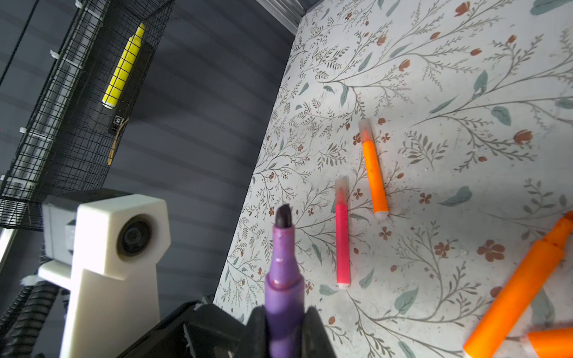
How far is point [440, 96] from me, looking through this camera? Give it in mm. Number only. 266
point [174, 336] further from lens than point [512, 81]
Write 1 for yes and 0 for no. 0
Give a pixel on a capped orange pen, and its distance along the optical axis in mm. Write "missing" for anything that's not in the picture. [372, 177], 288 mm
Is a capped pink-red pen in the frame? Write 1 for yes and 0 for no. 1
